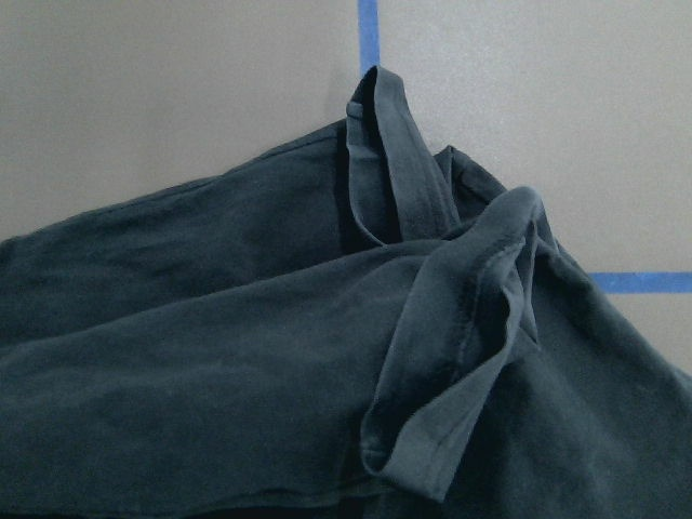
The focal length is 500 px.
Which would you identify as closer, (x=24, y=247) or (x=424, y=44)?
(x=24, y=247)

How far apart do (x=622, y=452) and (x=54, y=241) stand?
242 millimetres

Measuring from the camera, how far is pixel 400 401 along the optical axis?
0.17 metres

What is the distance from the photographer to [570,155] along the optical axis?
24.6 centimetres

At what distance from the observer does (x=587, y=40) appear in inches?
10.23

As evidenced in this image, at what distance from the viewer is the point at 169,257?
0.21 metres

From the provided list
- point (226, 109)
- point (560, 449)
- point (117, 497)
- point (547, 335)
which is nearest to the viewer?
point (117, 497)

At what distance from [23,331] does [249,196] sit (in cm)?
10.4

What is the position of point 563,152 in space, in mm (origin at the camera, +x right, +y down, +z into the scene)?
(106, -52, 246)

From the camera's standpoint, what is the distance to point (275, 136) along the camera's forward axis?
0.24 m

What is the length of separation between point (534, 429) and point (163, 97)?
21.4 centimetres

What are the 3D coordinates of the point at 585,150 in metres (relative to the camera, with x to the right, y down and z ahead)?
(0.118, -0.053, 0.247)

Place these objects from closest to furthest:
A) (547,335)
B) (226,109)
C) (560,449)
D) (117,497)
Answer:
(117,497), (560,449), (547,335), (226,109)

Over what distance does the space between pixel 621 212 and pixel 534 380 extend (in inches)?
4.19

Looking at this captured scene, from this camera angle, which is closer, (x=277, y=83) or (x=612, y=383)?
(x=612, y=383)

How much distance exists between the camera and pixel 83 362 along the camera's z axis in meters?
0.18

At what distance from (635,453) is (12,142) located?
0.29m

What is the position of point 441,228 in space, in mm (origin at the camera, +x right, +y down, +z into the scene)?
(40, -12, 210)

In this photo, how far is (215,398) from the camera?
0.17 meters

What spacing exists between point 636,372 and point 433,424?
9.2 cm

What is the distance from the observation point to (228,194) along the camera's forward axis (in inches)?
8.44

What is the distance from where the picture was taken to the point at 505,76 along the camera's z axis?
252 millimetres

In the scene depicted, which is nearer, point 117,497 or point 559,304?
point 117,497
